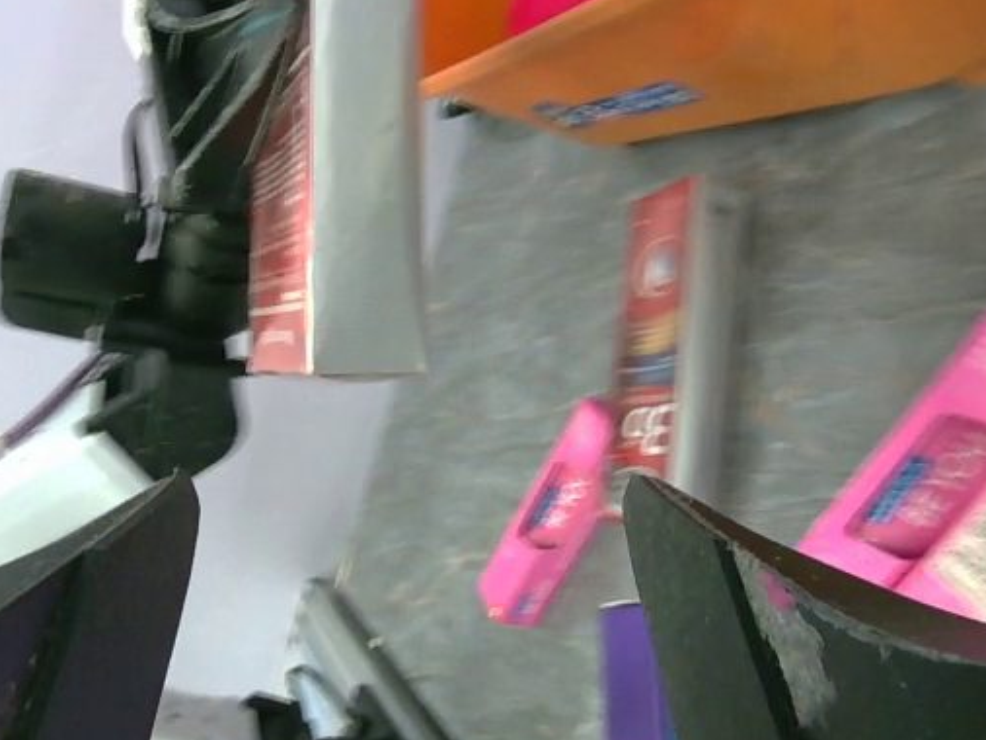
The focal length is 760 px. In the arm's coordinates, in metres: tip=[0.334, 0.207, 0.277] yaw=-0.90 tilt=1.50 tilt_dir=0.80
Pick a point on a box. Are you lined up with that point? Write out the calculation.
Box: pixel (963, 425)
Going straight down, the gripper lands: right of the image
Offset right in the image ~ 0.008 m, after correcting for the viewing angle (in raw pixels, the point is left of the landing spot)
Offset up in the image ~ 0.076 m
Image right, in the arm's axes = (cos(yaw), sin(yaw)) = (cos(-0.90), sin(-0.90)) = (0.622, -0.783)
Image up, in the arm's axes = (-sin(yaw), cos(yaw)) = (0.783, 0.622)
Move = offset right * image right + offset up * image up = 0.008 * (0.622, -0.783) + 0.076 * (0.783, 0.622) = (0.064, 0.041) m
Target = tip + move = (0.334, 0.207) + (0.064, 0.041) = (0.398, 0.248) m
Length of the move = sqrt(0.064**2 + 0.041**2) = 0.076 m
Lined up (within 0.02 m)? 0.076 >= 0.02, so no
